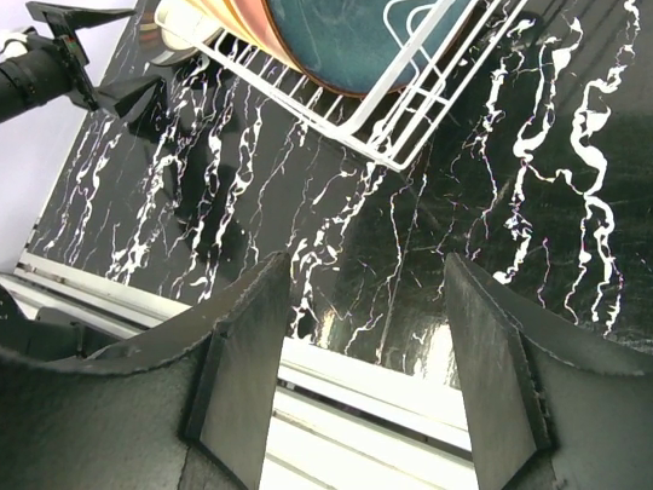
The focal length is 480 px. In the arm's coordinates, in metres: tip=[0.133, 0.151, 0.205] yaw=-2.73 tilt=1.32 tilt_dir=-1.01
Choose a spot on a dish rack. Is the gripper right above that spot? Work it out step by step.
Dish rack: at (388, 126)
Where the gripper would land: (522, 339)
Offset right in the picture ≈ -0.088 m
Offset up in the picture ≈ 0.187 m
Picture right, in the arm's axes = (cos(yaw), sin(yaw)) = (cos(-2.73), sin(-2.73)) = (-0.916, -0.400)
Picture up, in the arm's axes = (-sin(yaw), cos(yaw)) = (0.400, -0.916)
Move = offset right × picture right + offset up × picture up = -0.088 × (-0.916, -0.400) + 0.187 × (0.400, -0.916) = (0.155, -0.136) m
Target = tip + move = (0.133, 0.151) + (0.155, -0.136) = (0.288, 0.015) m
Distance to move = √(0.155² + (-0.136)²) = 0.206 m
Lined up (within 0.02 m)? 0.206 ≥ 0.02, so no
